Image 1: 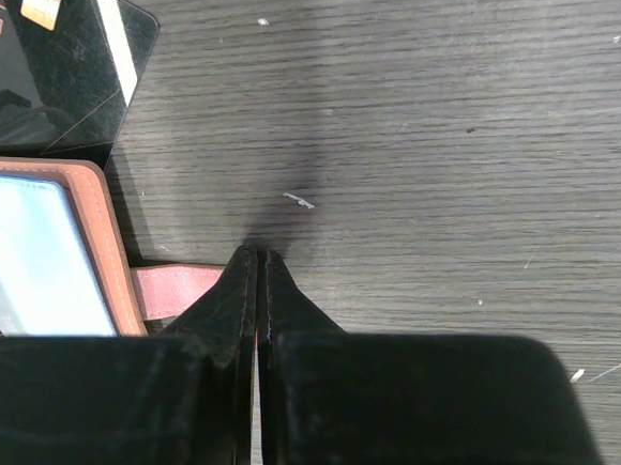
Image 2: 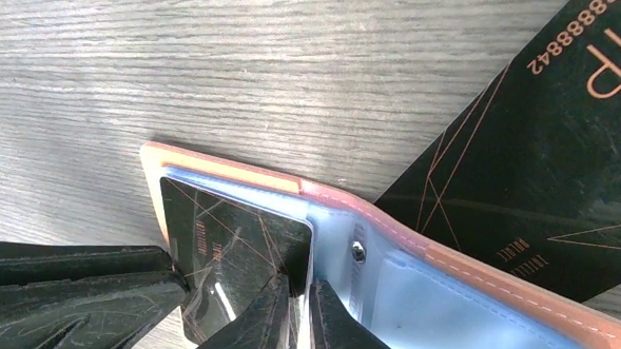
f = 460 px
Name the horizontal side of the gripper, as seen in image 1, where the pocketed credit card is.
left
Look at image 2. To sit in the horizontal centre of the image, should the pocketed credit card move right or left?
left
